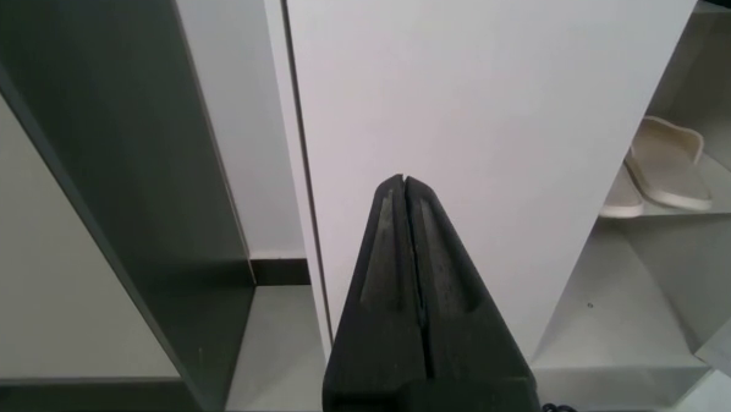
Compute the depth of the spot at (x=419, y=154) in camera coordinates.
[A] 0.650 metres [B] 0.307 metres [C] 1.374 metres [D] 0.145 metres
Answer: [B] 0.307 metres
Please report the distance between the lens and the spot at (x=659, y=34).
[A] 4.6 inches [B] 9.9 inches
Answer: [B] 9.9 inches
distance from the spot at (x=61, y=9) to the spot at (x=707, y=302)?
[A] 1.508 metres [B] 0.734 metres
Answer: [B] 0.734 metres
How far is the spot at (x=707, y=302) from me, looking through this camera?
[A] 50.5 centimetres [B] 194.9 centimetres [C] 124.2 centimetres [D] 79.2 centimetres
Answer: [A] 50.5 centimetres
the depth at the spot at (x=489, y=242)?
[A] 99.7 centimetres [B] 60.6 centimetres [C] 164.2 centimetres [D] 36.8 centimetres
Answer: [D] 36.8 centimetres
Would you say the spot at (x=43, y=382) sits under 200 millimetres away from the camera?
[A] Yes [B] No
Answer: [B] No
